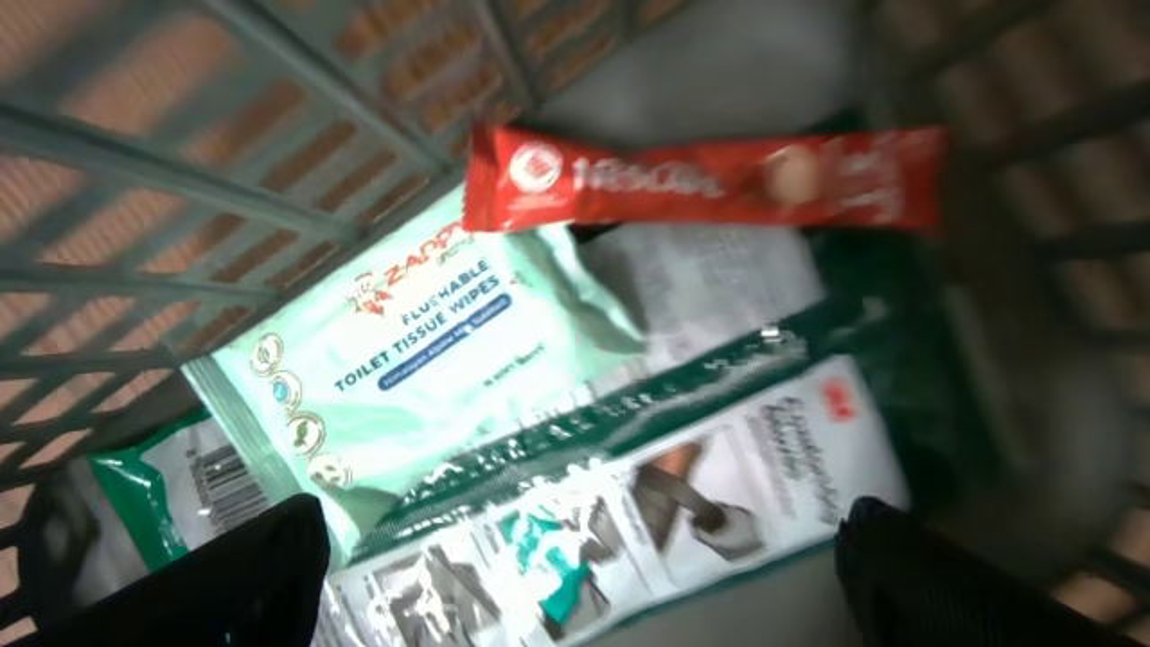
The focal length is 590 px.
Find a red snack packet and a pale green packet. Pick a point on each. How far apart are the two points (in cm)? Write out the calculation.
Red snack packet: at (852, 180), depth ~ 18.8 cm
Pale green packet: at (457, 329), depth ~ 17.8 cm
Offset across the image ~ 13.5 cm
Depth offset = 18.8 - 17.8 = 1.0 cm
Straight-line distance = sqrt(offset across the image**2 + depth offset**2) = sqrt(13.5**2 + 1.0**2) = 13.5 cm
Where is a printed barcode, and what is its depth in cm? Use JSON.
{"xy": [238, 502], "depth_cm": 20.1}
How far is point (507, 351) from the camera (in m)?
0.178
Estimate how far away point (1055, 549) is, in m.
0.198
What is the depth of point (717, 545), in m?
0.202
